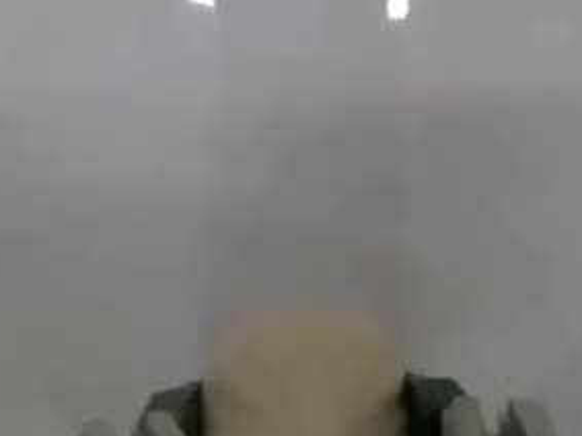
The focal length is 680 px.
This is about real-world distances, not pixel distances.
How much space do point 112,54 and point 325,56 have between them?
7.8 cm

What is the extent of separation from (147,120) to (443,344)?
132 millimetres

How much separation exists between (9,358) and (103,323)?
0.034 metres

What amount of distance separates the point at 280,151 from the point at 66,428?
4.82 inches

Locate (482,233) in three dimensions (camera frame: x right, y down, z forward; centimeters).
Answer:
(6.9, 0.6, 24.8)

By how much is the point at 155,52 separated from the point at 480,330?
154 millimetres

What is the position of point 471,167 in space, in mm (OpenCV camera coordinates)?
(66, -18, 251)

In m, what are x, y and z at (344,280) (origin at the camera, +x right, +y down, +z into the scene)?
(0.019, 0.023, 0.243)

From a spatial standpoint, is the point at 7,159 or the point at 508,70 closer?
the point at 7,159

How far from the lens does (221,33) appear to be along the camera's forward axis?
0.822ft

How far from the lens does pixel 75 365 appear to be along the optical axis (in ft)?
0.758

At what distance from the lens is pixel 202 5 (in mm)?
251

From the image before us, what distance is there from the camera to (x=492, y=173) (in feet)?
0.824

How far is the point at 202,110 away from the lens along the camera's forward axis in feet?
0.809

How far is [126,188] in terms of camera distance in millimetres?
238

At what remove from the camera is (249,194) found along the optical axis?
24.5 cm

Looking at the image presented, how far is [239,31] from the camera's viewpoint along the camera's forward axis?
0.251 metres

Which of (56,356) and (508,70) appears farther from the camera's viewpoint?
(508,70)

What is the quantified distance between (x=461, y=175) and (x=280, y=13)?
0.292ft

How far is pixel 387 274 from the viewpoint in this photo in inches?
9.61
